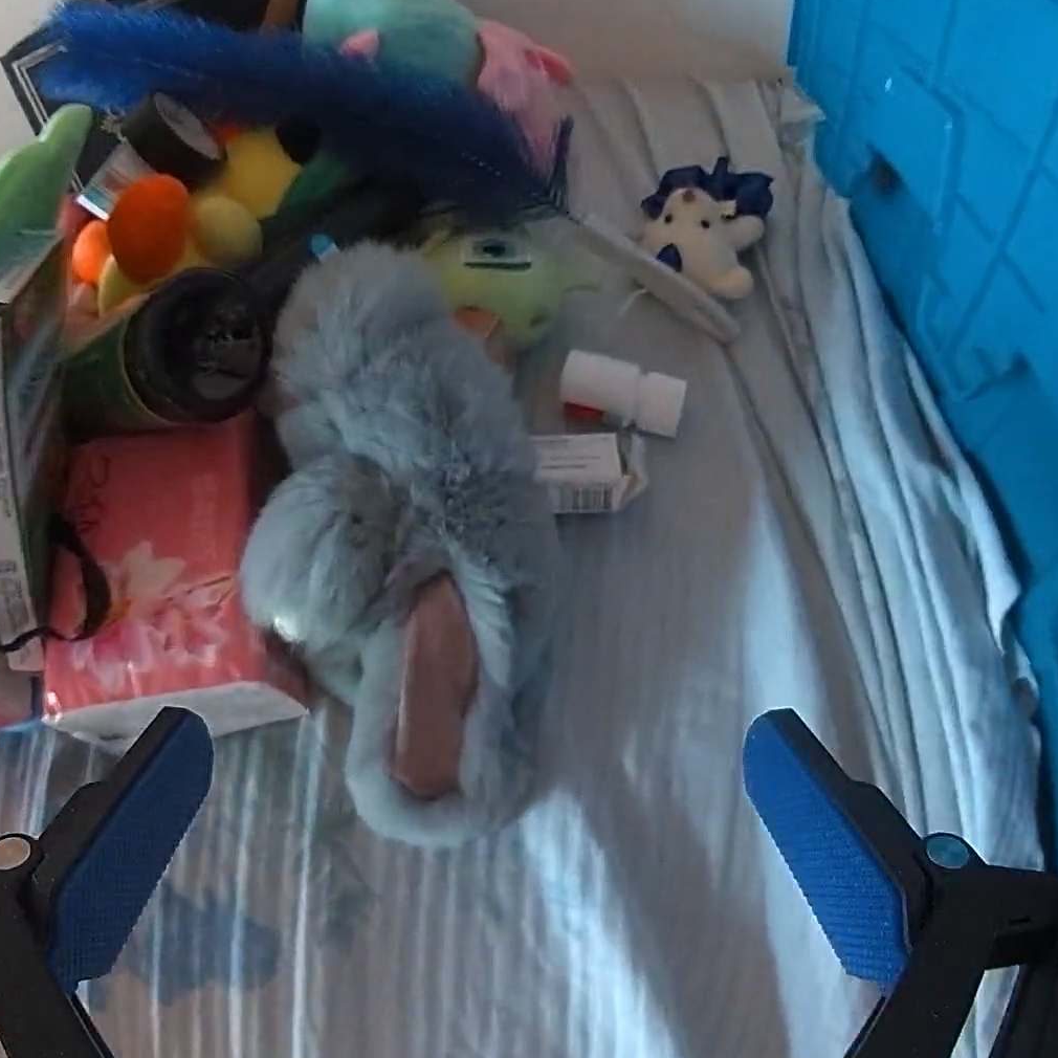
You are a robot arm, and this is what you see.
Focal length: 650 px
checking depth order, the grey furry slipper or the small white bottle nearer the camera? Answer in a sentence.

Pretty sure it's the grey furry slipper.

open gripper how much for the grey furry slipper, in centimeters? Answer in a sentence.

It's about 8.9 centimetres across.

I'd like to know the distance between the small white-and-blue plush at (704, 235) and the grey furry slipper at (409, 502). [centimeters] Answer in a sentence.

The distance is about 20.4 centimetres.

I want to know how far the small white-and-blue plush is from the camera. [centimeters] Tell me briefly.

Somewhere near 26.9 centimetres.

